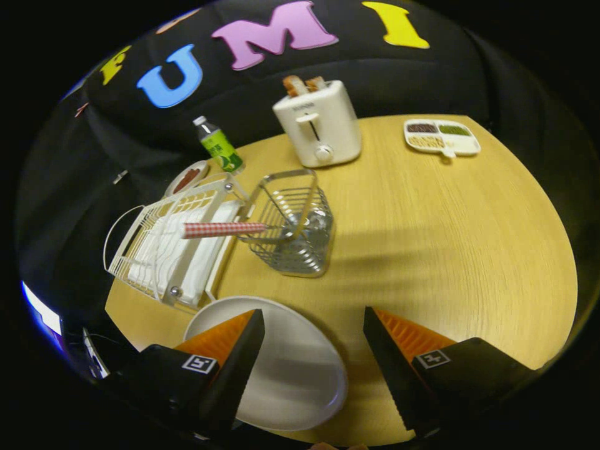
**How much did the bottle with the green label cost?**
The photo can't show what the bottle cost, so I can't tell.

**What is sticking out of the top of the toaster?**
Slices of bread are sticking out of the top of the toaster.

**I want to know how far the dish rack at [172, 244] is from the camera. [cm] Tell me briefly.**
Looks like 40.6 cm.

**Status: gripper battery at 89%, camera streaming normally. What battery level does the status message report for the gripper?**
89%

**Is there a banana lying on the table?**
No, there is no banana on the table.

